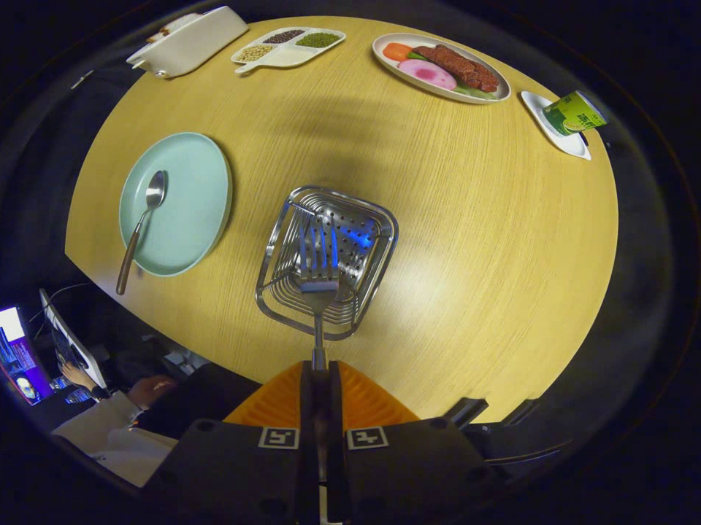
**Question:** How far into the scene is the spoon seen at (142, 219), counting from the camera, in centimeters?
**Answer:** around 22.9 centimeters

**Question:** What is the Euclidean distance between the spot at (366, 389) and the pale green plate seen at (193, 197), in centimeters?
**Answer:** around 28.9 centimeters

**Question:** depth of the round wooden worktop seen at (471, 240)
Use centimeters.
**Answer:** around 24.0 centimeters

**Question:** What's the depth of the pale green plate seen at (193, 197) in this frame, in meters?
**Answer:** around 0.235 meters

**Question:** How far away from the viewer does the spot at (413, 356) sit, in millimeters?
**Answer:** around 257 millimeters

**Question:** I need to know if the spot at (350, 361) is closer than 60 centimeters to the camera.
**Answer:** yes

